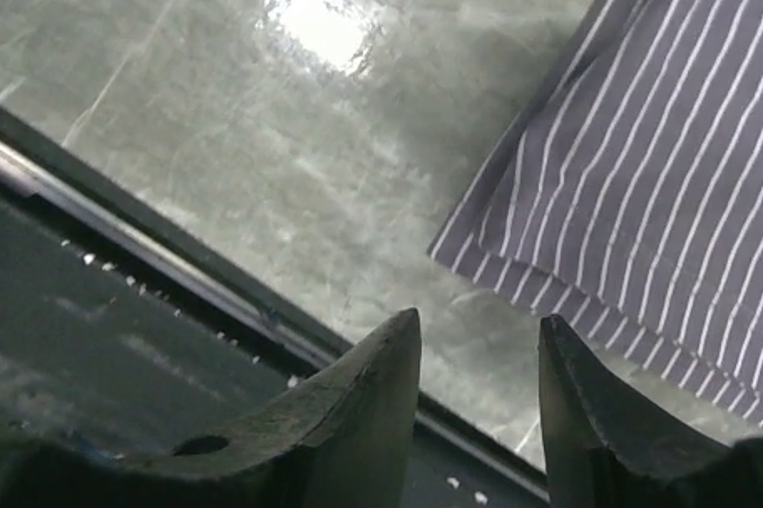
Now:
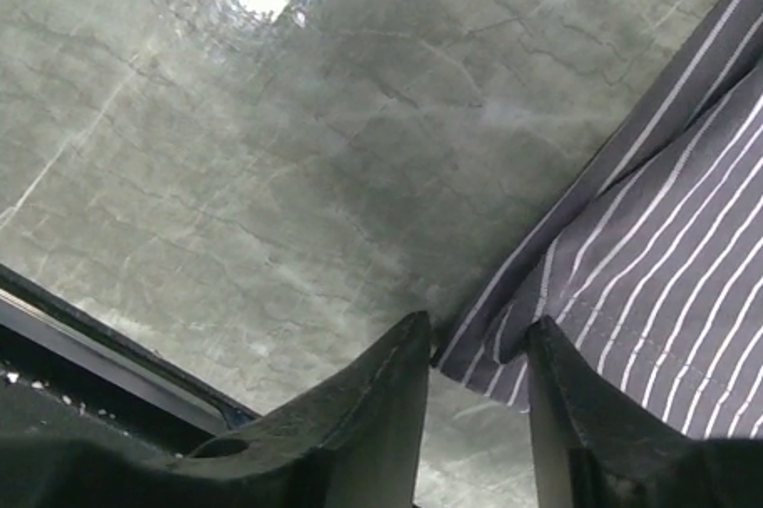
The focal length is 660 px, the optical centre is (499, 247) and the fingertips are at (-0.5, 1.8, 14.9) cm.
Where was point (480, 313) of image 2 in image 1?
[467, 205]
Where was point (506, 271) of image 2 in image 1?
[487, 166]
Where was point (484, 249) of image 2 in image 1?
[467, 140]
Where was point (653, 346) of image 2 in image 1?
[625, 238]
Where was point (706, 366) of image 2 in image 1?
[677, 256]
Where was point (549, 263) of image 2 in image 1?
[521, 152]
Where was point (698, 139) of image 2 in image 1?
[632, 32]
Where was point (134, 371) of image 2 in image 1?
[180, 264]
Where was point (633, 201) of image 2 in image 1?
[586, 92]
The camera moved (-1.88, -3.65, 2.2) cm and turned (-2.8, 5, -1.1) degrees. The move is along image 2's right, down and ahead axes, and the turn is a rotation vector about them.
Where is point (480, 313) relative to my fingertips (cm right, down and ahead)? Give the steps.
In image 1: (467, 205)
Lens distortion: small
With the camera's turn undone = (467, 205) rotated by (2.8, -5, 1.1) degrees = (410, 171)
Parallax in y = 171 - 313 = -142 px
Pixels from centre = 171 - 247 = -76 px
Depth = (focal length × move down - pixels from centre × move ahead) / parallax = (660 × (-3.65) - (-76) × 2.2) / (-142) = (-2409 - (-167.2)) / (-142) = -2241.8 / (-142) = 15.8 cm
Right of the camera = (x - centre x) × depth / focal length = (480 - 499) × 15.8 / 660 = -0.5 cm
Down from the camera = (y - centre y) × depth / focal length = (313 - 247) × 15.8 / 660 = 1.6 cm
From the fingertips = (right, down, depth) - fingertips = (-0.5, 1.6, 15.8) - (-0.5, 1.8, 14.9) = (0.0, -0.2, 0.9) cm
Would closing now pinch that exact spot? maybe
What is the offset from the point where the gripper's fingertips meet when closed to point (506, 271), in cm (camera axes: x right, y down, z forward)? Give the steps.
In image 1: (487, 166)
Lens distortion: small
With the camera's turn undone = (487, 166) rotated by (2.8, -5, 1.1) degrees = (431, 132)
Parallax in y = 132 - 271 = -139 px
Pixels from centre = 132 - 247 = -115 px
Depth = (focal length × move down - pixels from centre × move ahead) / parallax = (660 × (-3.65) - (-115) × 2.2) / (-139) = (-2409 - (-253)) / (-139) = -2156 / (-139) = 15.5 cm
Right of the camera = (x - centre x) × depth / focal length = (506 - 499) × 15.5 / 660 = 0.2 cm
Down from the camera = (y - centre y) × depth / focal length = (271 - 247) × 15.5 / 660 = 0.6 cm
From the fingertips = (right, down, depth) - fingertips = (0.2, 0.6, 15.5) - (-0.5, 1.8, 14.9) = (0.7, -1.2, 0.6) cm
Would closing now pinch that exact spot? maybe
